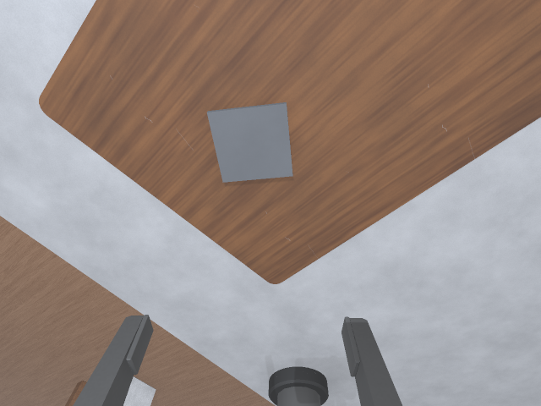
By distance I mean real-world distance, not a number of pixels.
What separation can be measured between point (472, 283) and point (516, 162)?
14.9 centimetres

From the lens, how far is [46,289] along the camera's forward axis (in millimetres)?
1369

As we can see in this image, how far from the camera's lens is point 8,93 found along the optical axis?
0.800 feet

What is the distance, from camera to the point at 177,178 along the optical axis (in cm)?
27.9

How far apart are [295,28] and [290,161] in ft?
0.329

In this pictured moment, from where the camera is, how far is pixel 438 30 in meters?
0.209

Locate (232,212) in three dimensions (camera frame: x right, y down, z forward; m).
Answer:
(-0.037, 0.010, 0.297)

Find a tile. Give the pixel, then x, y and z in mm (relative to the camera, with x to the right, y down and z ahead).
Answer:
(252, 142), at (-15, -51, 253)

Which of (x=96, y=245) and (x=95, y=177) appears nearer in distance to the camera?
(x=95, y=177)

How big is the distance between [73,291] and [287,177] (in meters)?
1.487

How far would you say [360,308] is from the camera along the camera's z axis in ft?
1.209

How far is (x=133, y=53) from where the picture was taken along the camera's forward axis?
0.224 metres

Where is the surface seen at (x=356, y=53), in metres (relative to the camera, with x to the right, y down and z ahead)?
(0.062, -0.108, 0.218)

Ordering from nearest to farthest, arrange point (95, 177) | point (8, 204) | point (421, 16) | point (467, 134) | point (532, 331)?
point (421, 16) → point (467, 134) → point (95, 177) → point (8, 204) → point (532, 331)

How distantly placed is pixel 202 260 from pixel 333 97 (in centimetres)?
21.6

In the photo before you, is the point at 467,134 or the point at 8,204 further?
the point at 8,204

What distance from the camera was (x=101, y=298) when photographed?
1387 mm

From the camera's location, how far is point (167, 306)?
0.380 m
